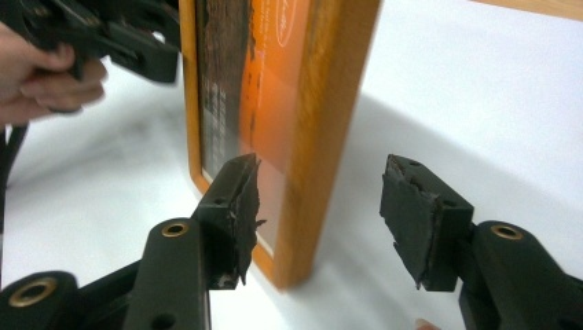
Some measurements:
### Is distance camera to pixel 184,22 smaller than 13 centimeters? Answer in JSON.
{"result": false}

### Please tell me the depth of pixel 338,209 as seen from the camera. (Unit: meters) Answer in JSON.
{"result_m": 0.197}

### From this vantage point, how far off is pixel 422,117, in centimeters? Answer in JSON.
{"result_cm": 23.1}

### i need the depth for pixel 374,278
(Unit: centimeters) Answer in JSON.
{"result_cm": 16.4}

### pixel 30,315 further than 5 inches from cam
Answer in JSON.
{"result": false}

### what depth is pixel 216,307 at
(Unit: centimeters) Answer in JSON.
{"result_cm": 17.5}

